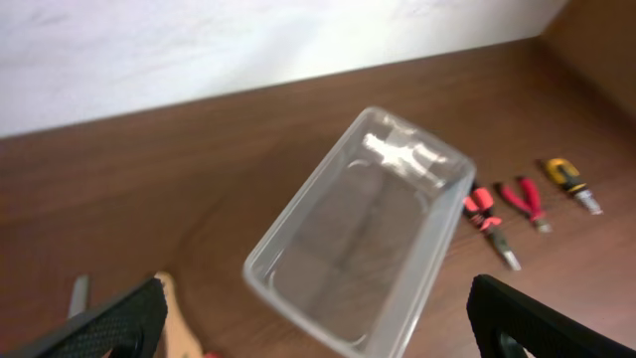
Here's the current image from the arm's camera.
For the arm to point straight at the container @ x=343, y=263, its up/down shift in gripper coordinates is 23.8 cm down.
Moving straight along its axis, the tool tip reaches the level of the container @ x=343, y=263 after 29.2 cm.
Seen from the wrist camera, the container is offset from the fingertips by 3.5 cm right.
